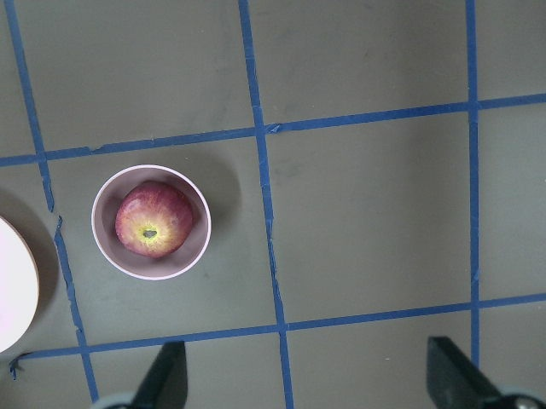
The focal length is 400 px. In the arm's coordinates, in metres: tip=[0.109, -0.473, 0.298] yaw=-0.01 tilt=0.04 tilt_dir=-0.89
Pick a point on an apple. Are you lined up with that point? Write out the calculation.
Apple: at (154, 217)
Going straight down, the gripper lands at: (281, 222)
Error right in the picture ≈ -0.123 m
Error up in the picture ≈ 0.021 m
Picture right, in the arm's axes = (cos(yaw), sin(yaw)) = (cos(-0.01), sin(-0.01)) = (1.000, -0.010)
Picture up, in the arm's axes = (-sin(yaw), cos(yaw)) = (0.010, 1.000)
Move = error right × picture right + error up × picture up = -0.123 × (1.000, -0.010) + 0.021 × (0.010, 1.000) = (-0.123, 0.022) m
Goal = tip + move = (0.109, -0.473) + (-0.123, 0.022) = (-0.014, -0.451) m
Distance to move = √((-0.123)² + 0.022²) = 0.125 m
Lined up (within 0.02 m)? 0.125 ≥ 0.02, so no
